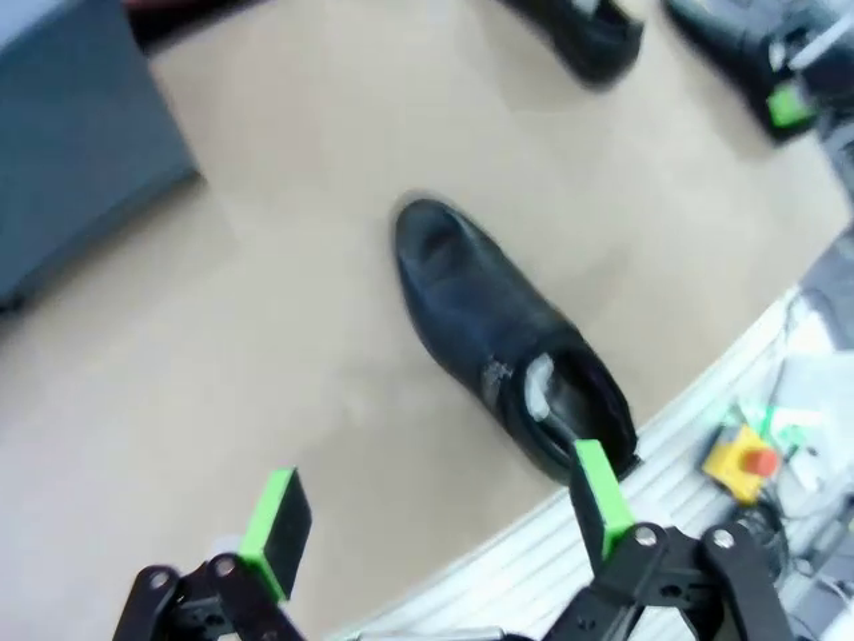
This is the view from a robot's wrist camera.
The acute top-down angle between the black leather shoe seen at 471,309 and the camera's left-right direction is 54 deg.
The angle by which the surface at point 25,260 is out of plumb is 77 deg.
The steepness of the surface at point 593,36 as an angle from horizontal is 71 deg.
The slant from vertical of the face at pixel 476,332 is 45 deg.
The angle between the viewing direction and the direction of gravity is 12 deg.
